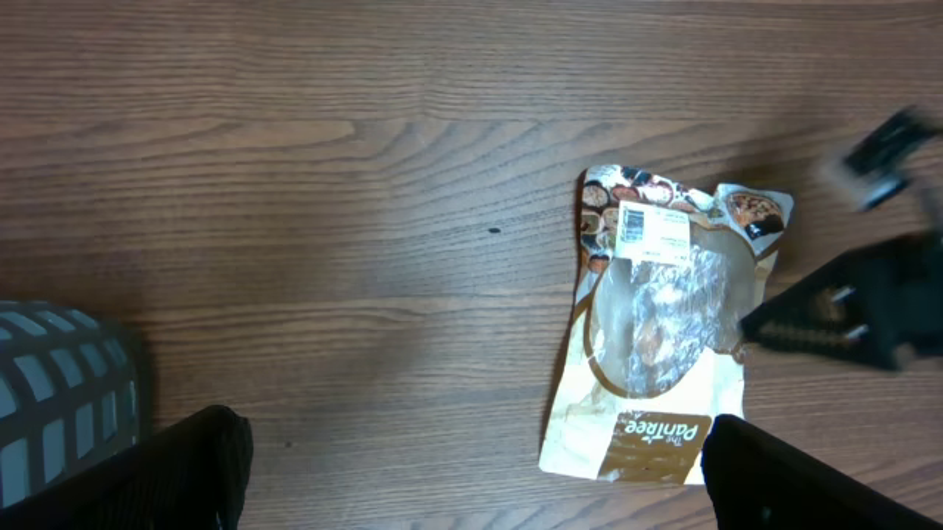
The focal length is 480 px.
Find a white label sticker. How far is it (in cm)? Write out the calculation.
Location: (653, 237)
Edges: (650, 261), (657, 207)
Span in the image = sqrt((657 - 650)^2 + (261 - 207)^2) = 54 px
True span ≈ 4.1 cm
Distance from the camera = focal length * true span / span in the image = 480 * 4.1 / 54 = 36.4 cm
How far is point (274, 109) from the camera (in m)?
0.319
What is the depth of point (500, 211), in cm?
34.4
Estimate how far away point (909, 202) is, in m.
0.397
